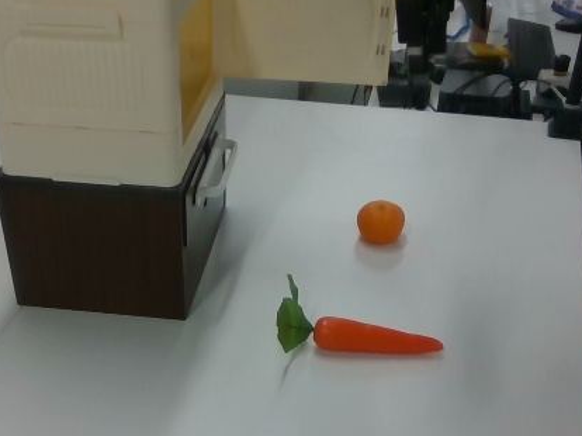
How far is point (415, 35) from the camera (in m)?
1.012
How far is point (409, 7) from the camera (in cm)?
99.6
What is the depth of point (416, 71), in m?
1.057
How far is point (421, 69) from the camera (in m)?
1.054
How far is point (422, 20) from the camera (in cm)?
102.7
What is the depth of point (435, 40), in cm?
110.8
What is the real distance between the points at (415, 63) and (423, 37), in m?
0.035
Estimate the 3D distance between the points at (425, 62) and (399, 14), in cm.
7.4
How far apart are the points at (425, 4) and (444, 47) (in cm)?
9.9
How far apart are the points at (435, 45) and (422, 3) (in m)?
0.103
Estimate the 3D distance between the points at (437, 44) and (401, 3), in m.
0.134
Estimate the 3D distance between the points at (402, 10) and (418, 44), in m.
0.044
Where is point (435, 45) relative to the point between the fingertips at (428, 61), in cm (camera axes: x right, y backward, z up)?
1.5, -2.1, 2.6
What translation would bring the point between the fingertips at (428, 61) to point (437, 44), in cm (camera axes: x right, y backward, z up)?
1.8, -1.8, 2.7
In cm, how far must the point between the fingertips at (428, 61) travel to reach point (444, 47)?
3.8
